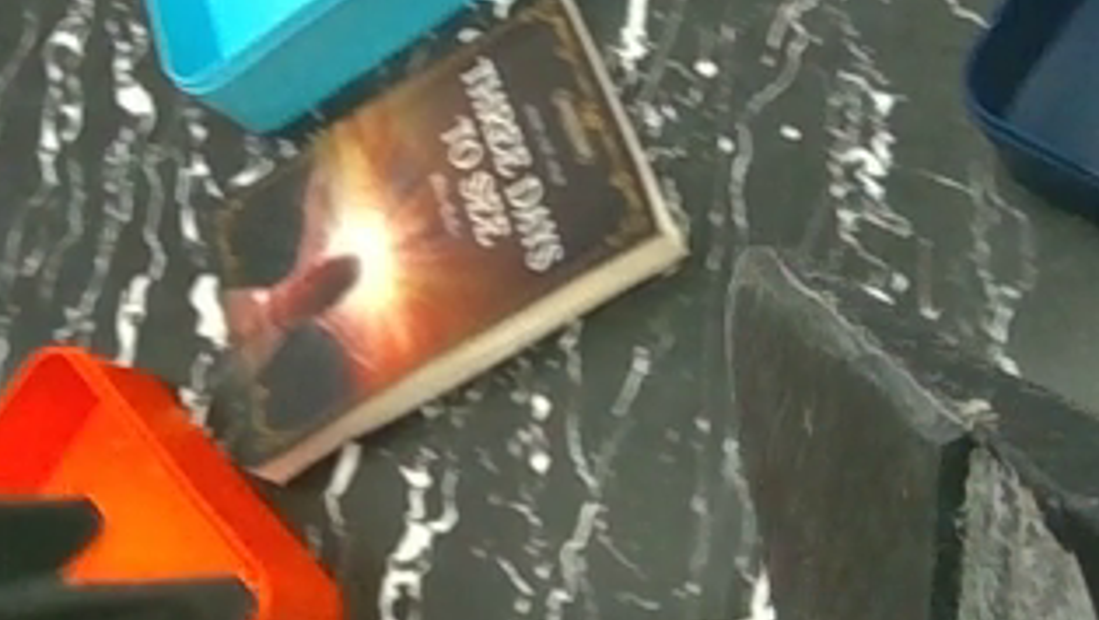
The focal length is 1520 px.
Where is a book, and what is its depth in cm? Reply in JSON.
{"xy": [460, 218], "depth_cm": 65.1}
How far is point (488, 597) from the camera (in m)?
0.591
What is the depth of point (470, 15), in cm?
70.8
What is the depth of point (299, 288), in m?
0.687
